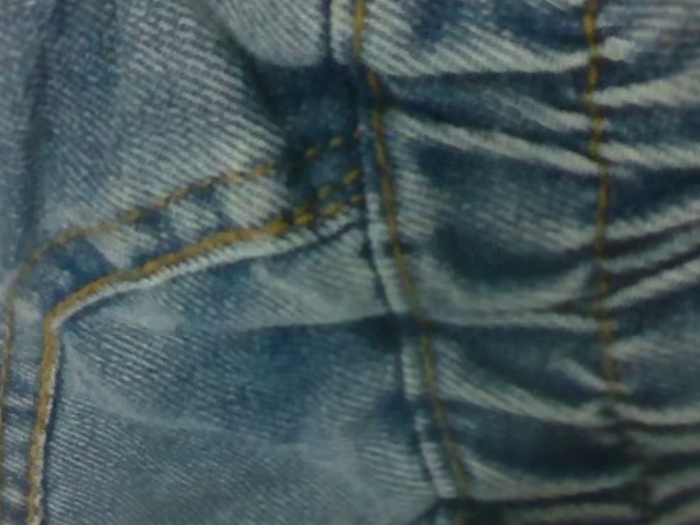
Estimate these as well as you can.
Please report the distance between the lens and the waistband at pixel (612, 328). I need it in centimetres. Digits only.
10.7
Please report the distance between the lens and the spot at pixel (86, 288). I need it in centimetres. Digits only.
12.7
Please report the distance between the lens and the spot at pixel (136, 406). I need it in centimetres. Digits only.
13.3
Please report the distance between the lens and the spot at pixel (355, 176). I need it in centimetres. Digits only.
11.1
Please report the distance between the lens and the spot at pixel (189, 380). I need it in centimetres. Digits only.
12.7
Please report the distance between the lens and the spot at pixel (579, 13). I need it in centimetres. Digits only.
9.9
